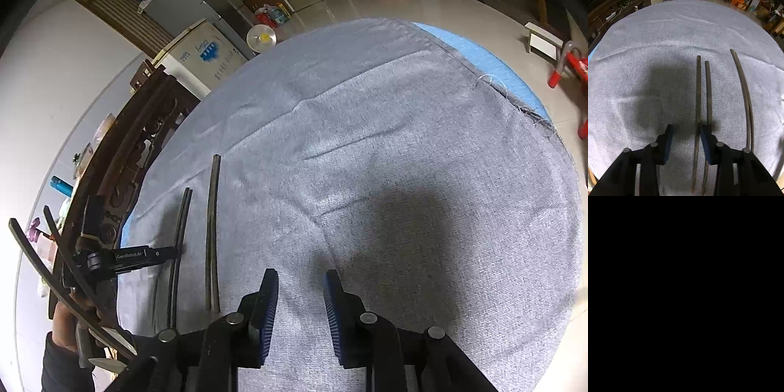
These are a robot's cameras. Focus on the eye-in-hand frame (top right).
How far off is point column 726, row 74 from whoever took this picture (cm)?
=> 16.2 cm.
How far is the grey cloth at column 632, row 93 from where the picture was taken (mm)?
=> 138 mm.
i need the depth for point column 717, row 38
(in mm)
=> 184 mm.
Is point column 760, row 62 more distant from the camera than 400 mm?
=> No.
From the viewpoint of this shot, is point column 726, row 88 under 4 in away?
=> No.
